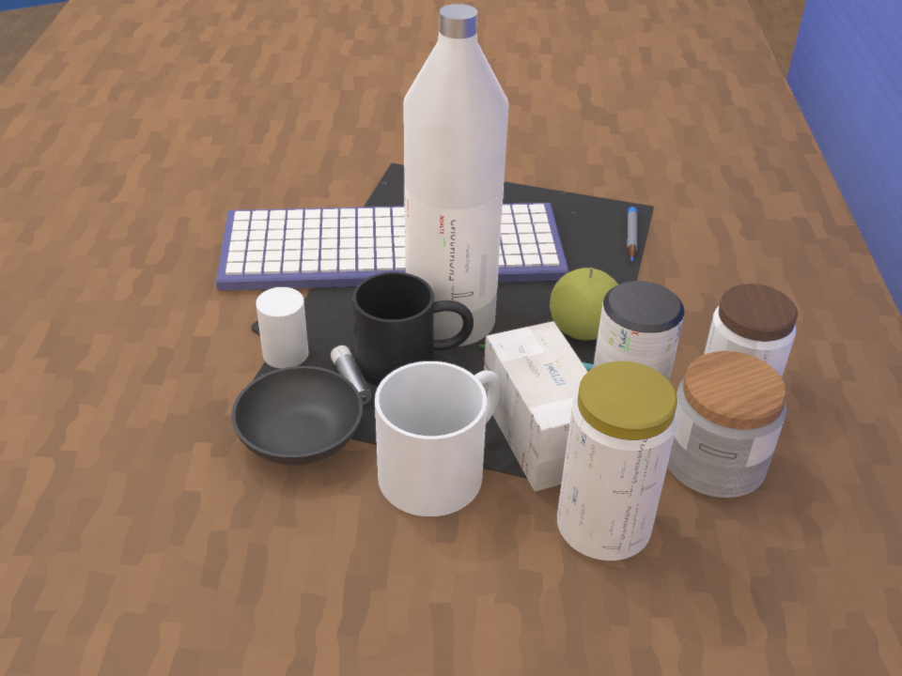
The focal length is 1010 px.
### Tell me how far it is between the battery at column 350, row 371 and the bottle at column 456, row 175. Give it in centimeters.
20.2 centimeters or so.

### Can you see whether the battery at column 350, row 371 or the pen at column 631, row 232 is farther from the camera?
The pen is deeper.

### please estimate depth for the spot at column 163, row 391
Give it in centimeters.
That's 90.9 centimeters.

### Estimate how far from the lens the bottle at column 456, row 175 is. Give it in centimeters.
Around 83.9 centimeters.

